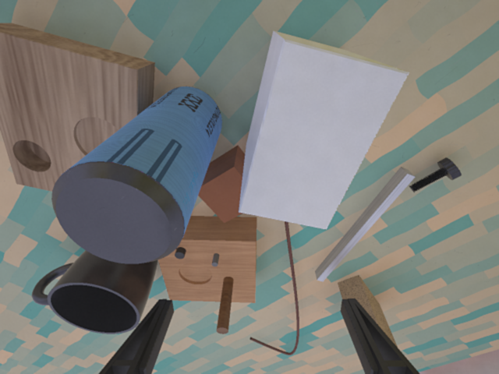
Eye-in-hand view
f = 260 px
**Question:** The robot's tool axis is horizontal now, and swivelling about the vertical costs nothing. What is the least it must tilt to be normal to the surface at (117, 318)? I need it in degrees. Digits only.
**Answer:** 1

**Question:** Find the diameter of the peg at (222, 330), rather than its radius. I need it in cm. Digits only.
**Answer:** 1.1

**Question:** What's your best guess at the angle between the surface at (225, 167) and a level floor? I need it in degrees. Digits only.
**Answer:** 89

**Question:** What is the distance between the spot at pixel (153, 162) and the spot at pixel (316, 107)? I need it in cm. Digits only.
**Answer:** 7.2

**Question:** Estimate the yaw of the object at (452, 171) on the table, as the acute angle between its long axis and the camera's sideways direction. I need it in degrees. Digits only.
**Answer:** 42

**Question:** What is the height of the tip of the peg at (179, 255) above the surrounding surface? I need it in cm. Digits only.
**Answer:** 0.7

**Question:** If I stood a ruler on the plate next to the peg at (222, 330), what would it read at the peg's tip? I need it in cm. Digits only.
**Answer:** 5.4

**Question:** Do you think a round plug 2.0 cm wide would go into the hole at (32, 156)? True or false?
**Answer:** True

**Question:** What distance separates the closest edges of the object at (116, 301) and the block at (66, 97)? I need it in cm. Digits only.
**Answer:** 6.0

